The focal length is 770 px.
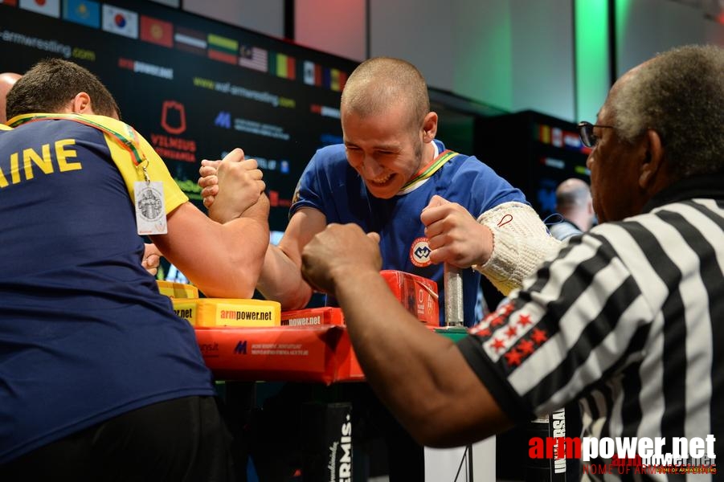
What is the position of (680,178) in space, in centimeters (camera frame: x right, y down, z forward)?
(49, -10, 119)

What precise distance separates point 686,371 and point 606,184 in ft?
1.21

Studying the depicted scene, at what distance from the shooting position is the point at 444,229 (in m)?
1.81

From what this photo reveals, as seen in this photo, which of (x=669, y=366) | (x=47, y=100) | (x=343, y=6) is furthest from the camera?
(x=343, y=6)

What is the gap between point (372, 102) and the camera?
7.22 ft

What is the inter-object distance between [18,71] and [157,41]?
0.77 m

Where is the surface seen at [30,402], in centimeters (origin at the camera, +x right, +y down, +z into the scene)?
(-58, 28, 135)

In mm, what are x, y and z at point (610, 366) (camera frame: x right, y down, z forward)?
(333, 169, 1034)

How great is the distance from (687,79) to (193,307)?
106 centimetres

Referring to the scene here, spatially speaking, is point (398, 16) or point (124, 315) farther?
point (398, 16)

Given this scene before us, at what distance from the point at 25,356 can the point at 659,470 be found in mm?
1071

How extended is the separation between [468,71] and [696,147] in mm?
5601

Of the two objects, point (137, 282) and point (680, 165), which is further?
point (137, 282)

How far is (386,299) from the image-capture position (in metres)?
1.15

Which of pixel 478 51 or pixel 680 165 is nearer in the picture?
pixel 680 165

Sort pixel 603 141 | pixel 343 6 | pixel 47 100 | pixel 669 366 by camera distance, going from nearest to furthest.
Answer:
pixel 669 366 → pixel 603 141 → pixel 47 100 → pixel 343 6

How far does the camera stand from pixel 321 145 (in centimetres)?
486

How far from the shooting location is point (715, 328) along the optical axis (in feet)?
3.46

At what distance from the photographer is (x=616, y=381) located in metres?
1.09

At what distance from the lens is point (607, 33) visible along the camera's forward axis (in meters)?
7.99

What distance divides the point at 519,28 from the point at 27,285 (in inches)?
250

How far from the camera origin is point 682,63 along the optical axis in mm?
1199

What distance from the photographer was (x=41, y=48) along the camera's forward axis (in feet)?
12.2
